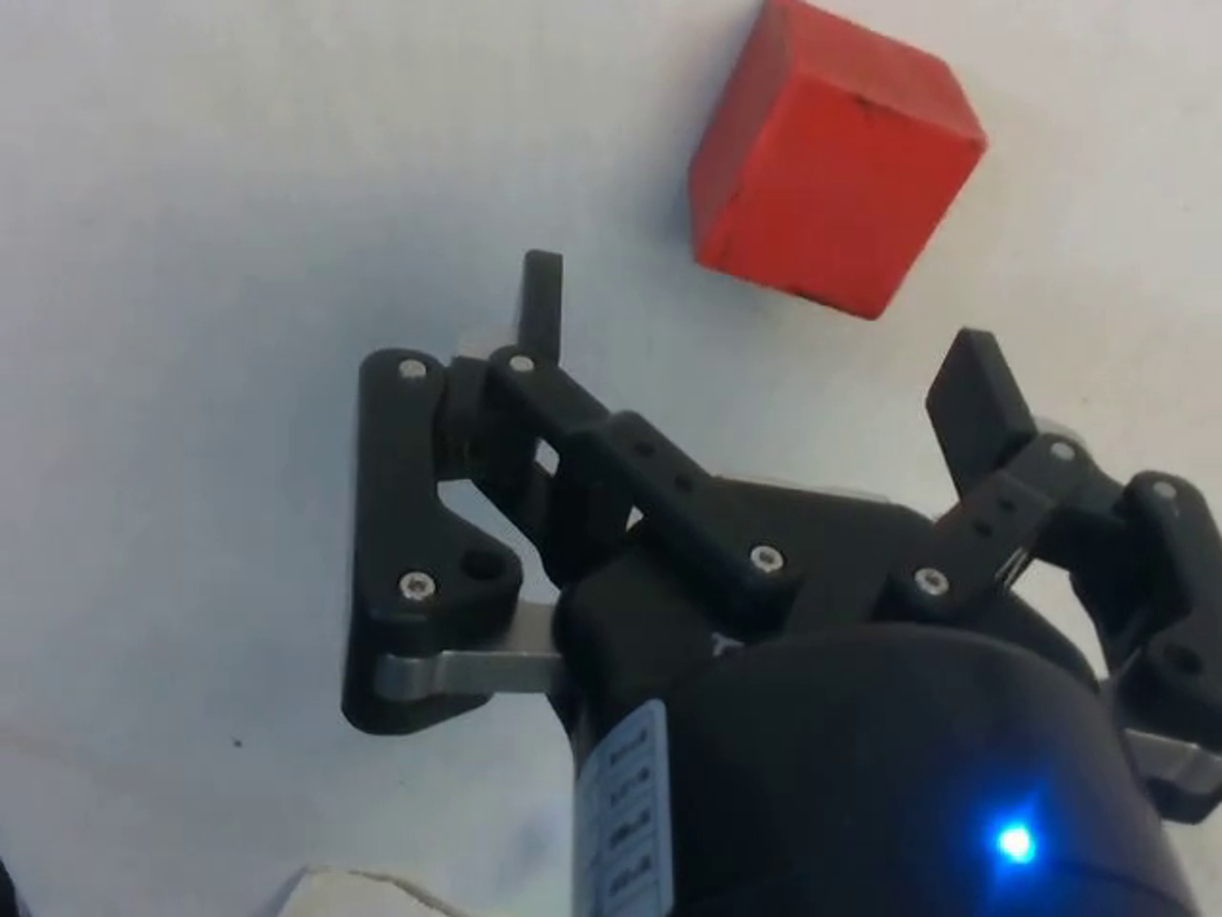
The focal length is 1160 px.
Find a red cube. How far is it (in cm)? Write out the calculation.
Pixel: (842, 144)
Endpoints: (779, 289), (890, 39)
Apparent size = sqrt((890 - 779)**2 + (289 - 39)**2) = 274 px
Physical size ~ 6.5 cm
Distance from the camera = focal length * physical size / apparent size = 1160 * 6.5 / 274 = 27.5 cm
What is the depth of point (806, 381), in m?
0.353
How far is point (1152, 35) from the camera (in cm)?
28.8
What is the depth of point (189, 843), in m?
0.509
